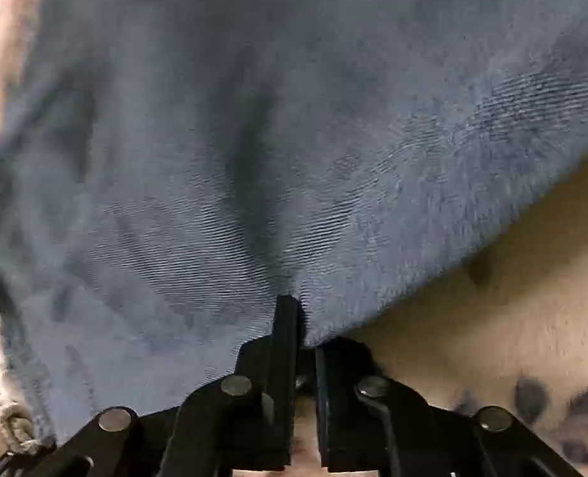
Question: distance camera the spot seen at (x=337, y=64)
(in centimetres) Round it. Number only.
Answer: 9

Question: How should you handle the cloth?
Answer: Pinch it gently and lift slowly, without snagging it.

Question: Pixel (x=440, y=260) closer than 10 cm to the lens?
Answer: Yes

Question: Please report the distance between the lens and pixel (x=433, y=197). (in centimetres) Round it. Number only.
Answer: 8

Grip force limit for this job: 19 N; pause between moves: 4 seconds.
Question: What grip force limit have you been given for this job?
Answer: My grip force limit for this job is 19 N.

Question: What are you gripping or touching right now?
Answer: My black gripper fingers are at the edge of a piece of grey-blue fabric.

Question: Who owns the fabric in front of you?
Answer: I can't tell that from the photo.

